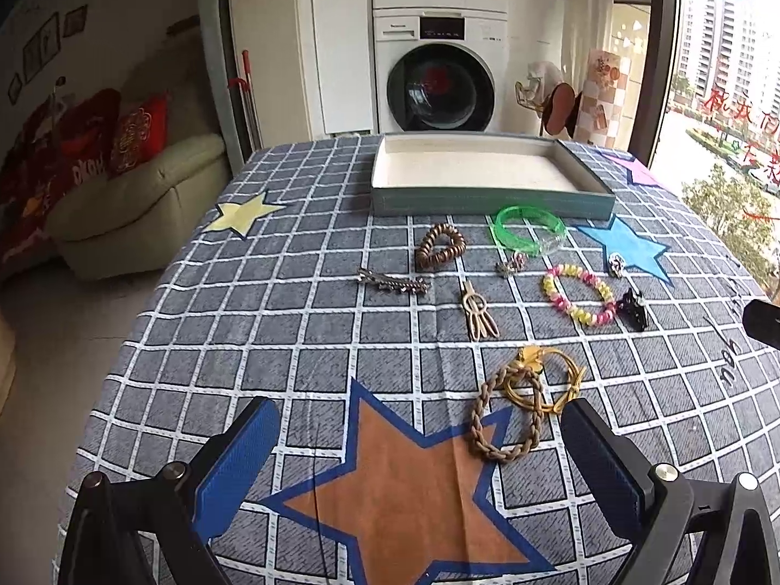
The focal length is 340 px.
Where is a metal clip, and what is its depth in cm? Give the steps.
Location: (401, 285)
Opposite edges: (357, 276), (428, 288)
Size in the image = √((428 − 357)² + (288 − 276)²) = 72 px
Physical size ≈ 6.3 cm
Distance from the camera = focal length × physical size ÷ size in the image = 340 × 6.3 ÷ 72 = 29.8 cm
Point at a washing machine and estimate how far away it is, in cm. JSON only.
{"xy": [440, 64], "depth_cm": 113.3}
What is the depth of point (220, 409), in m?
0.196
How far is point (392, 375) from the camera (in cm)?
21.9
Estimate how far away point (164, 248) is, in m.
0.946
